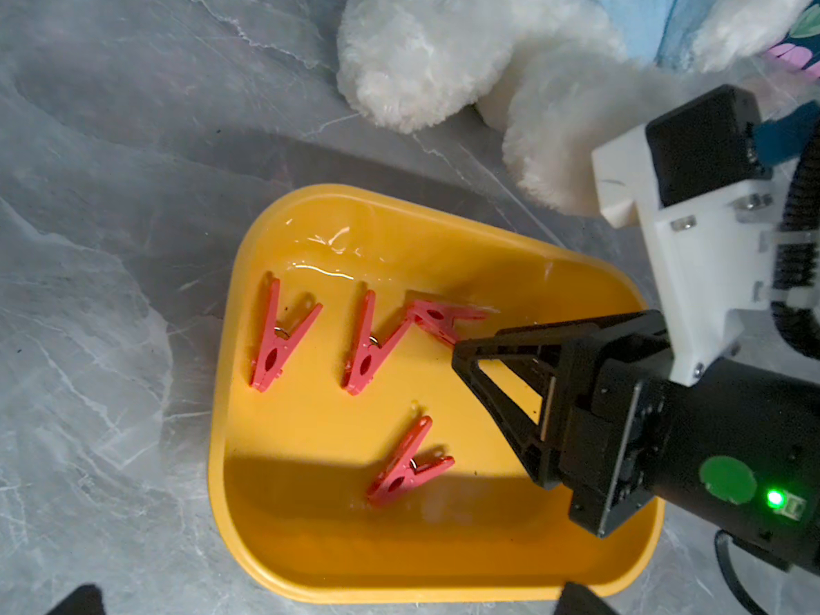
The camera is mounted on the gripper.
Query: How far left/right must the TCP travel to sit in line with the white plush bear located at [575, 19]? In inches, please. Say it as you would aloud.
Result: right by five inches
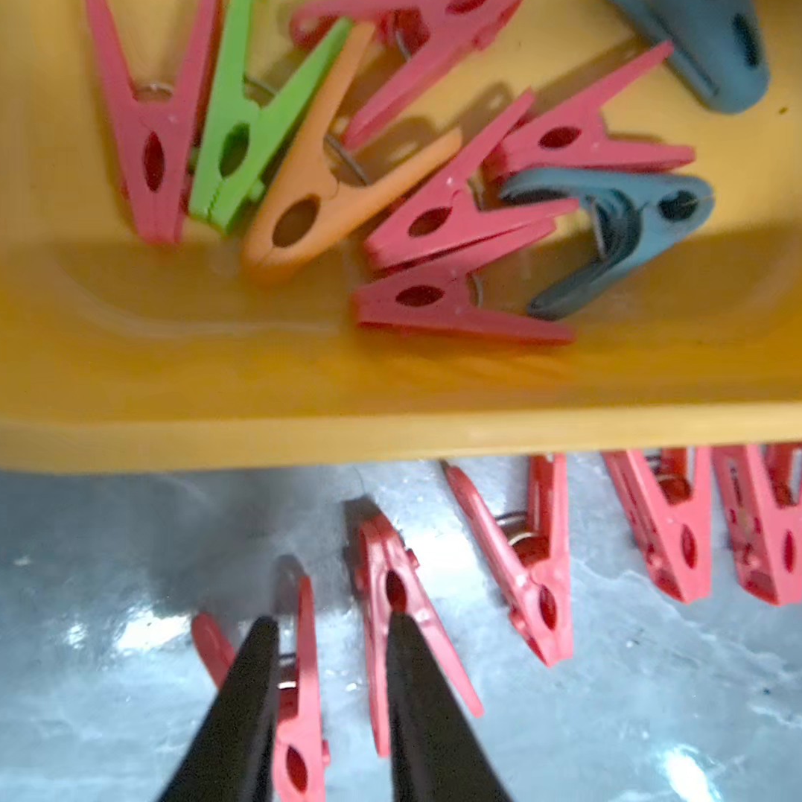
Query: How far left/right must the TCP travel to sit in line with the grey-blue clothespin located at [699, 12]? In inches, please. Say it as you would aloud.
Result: right by four inches
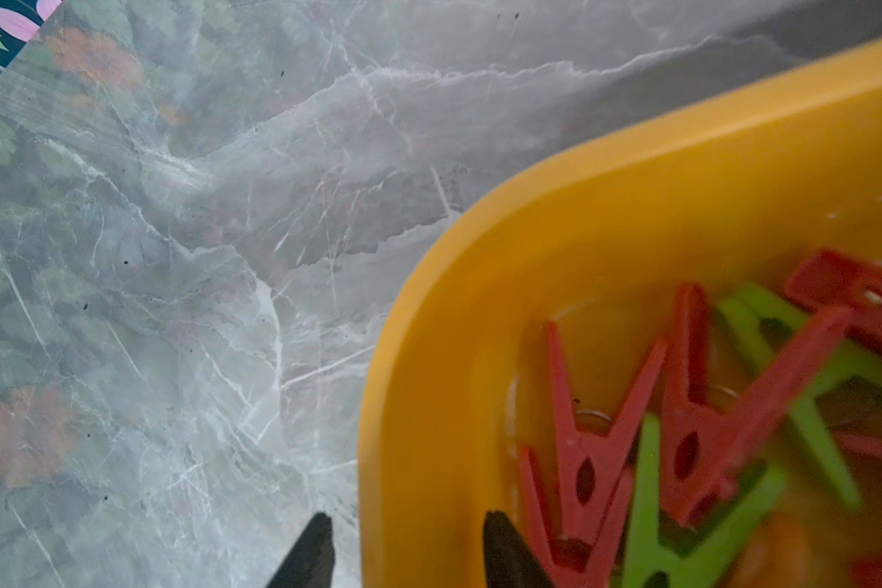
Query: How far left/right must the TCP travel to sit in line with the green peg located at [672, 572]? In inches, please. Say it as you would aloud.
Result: right by three inches
